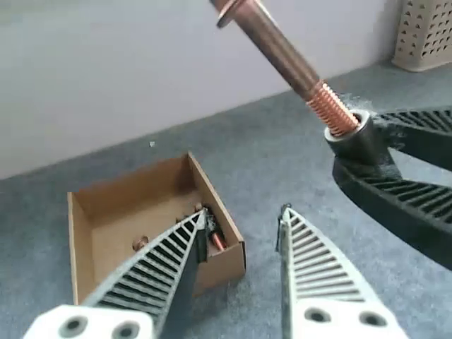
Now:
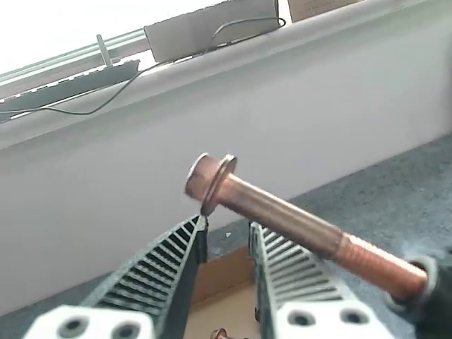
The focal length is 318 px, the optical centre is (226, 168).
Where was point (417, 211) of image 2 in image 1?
hidden
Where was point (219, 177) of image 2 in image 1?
moved
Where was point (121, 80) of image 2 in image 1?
out of view
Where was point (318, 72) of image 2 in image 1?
out of view
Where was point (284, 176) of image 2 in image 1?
[215, 90]
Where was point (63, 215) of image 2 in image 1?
out of view
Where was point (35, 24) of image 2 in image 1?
out of view
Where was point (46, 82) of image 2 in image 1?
out of view
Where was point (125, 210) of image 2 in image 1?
[35, 110]
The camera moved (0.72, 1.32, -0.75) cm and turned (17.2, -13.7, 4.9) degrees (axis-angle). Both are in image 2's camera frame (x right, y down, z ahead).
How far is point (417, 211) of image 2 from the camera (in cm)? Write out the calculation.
Same point in image 1: hidden, so can't triangulate
Estimated depth ≈ 42.1 cm
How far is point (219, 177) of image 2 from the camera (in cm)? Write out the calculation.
Same point in image 1: it moved, so can't triangulate
Estimated depth ≈ 9.4 cm
